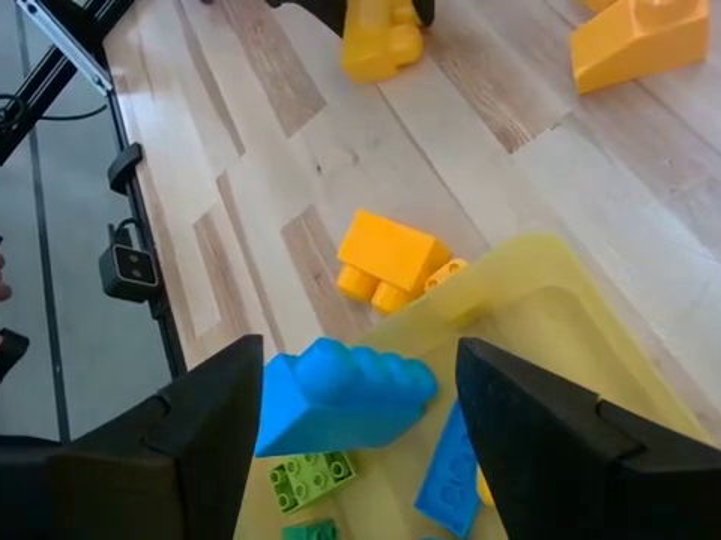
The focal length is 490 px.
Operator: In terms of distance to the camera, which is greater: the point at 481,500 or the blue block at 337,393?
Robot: point at 481,500
